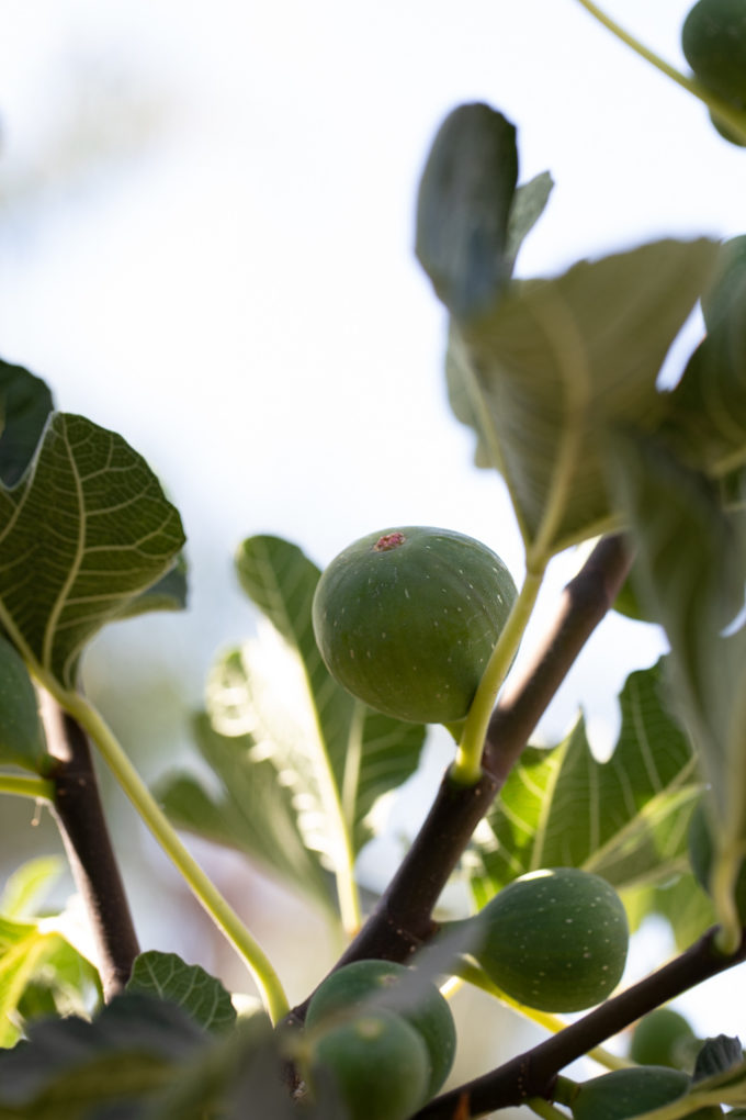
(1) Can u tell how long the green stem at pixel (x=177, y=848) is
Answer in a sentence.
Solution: Measured end to end, the green stem at pixel (x=177, y=848) is approximately 9.1 cm.
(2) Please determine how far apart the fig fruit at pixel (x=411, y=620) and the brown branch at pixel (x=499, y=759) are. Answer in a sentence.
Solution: The distance separating the fig fruit at pixel (x=411, y=620) and the brown branch at pixel (x=499, y=759) is roughly 4.4 cm.
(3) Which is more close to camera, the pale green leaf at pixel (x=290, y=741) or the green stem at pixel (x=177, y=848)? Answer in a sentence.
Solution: Checking the pale green leaf at pixel (x=290, y=741) against the green stem at pixel (x=177, y=848), the one with less depth is the green stem.
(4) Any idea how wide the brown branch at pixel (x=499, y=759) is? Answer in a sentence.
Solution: The physical width of the brown branch at pixel (x=499, y=759) comes out to 1.2 cm.
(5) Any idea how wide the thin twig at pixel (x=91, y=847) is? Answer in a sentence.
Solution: The physical width of the thin twig at pixel (x=91, y=847) comes out to 1.0 cm.
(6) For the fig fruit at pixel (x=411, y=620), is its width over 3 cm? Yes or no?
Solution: yes
